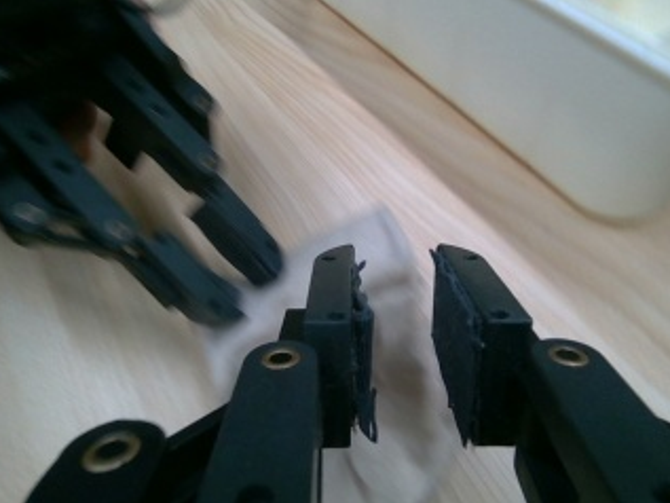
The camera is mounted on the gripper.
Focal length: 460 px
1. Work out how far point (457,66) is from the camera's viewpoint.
Roughly 23.0 cm.
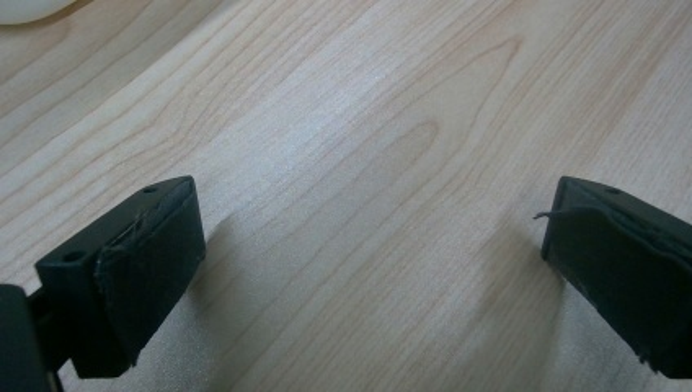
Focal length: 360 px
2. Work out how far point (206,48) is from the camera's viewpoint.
Roughly 12.4 cm.
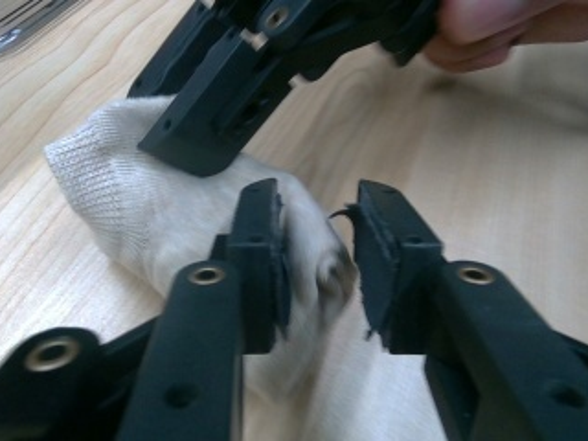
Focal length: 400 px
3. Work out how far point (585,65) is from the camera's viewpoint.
Roughly 22.4 cm.
